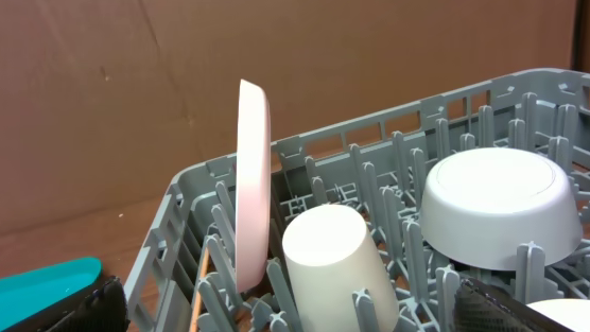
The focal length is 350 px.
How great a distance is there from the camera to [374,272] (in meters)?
0.221

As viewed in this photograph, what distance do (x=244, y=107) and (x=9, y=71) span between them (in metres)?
0.526

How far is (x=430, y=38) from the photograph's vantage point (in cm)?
55.9

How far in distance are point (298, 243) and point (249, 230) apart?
0.033m

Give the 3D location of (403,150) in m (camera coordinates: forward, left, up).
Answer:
(0.444, -0.139, 0.020)

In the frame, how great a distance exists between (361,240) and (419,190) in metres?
0.215

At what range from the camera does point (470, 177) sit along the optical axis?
27.3 cm

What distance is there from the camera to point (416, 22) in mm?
547

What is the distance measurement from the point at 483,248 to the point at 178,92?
0.494 metres

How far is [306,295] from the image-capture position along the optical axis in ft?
0.723

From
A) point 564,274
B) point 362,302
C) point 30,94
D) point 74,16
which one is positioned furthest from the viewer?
point 30,94

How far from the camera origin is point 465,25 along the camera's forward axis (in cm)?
55.4

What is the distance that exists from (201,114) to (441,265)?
446 millimetres

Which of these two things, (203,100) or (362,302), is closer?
(362,302)

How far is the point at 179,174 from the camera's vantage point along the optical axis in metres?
0.426

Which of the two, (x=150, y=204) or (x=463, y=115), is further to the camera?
(x=150, y=204)

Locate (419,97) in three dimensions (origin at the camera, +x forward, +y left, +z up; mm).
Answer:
(600, -216, 119)

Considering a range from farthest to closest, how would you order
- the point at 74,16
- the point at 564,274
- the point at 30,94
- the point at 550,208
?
the point at 30,94 → the point at 74,16 → the point at 564,274 → the point at 550,208

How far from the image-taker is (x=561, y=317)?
0.507ft

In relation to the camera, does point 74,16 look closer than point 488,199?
No

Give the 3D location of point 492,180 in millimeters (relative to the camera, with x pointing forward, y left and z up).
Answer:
(261, -150, -11)

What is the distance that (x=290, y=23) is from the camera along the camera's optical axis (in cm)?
53.5

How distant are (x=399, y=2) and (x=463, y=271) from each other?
42.5 centimetres
